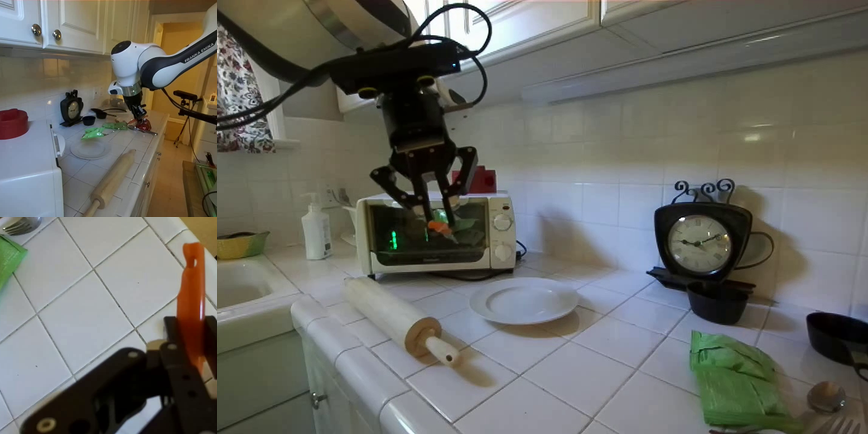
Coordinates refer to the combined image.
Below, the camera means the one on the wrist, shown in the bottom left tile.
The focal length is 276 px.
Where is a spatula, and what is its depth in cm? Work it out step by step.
Position in the image: (194, 289)
Endpoints: (176, 307), (204, 307)
Span in the image = 204 - 176 = 28 px
Real span ~ 1.6 cm
Depth = focal length * real span / span in the image = 276 * 1.6 / 28 = 15.8 cm
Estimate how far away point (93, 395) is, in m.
0.095
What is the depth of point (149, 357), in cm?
12.7
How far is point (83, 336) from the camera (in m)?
0.404
